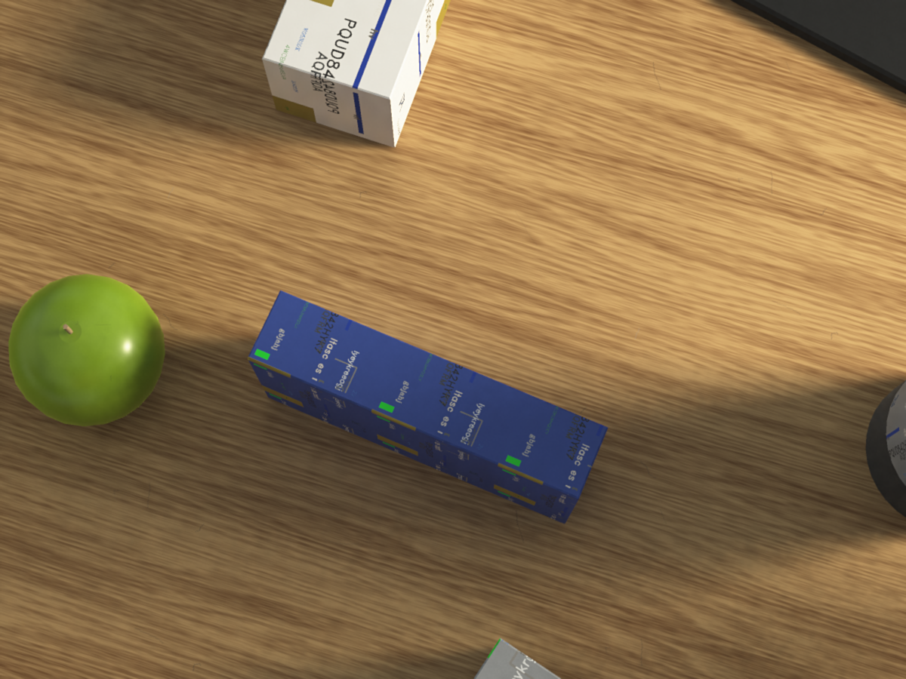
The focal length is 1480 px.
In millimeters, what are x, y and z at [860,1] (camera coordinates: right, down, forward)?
(241, -200, 876)

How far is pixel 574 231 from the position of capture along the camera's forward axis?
851 millimetres

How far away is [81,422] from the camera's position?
30.61 inches

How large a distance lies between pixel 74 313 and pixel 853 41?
1.548ft

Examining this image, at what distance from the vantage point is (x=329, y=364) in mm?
737

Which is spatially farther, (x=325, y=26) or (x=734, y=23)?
(x=734, y=23)

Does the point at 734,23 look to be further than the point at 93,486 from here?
Yes

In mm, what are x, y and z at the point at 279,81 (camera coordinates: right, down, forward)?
(-97, -144, 826)

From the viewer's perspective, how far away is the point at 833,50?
0.87m

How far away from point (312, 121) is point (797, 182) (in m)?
0.28

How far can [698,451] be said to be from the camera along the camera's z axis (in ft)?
2.68

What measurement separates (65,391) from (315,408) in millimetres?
130

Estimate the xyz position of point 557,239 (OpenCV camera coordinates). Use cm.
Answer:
(6.0, -5.7, 85.0)

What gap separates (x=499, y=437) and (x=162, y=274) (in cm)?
23.7

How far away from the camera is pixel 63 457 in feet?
2.68

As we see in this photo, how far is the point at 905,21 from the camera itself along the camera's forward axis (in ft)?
2.86

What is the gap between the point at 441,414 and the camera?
2.397 ft

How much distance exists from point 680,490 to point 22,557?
36.0 centimetres

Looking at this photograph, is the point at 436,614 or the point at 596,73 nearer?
the point at 436,614

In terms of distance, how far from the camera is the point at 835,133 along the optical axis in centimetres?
86.7

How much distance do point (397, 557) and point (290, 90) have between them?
10.53 inches
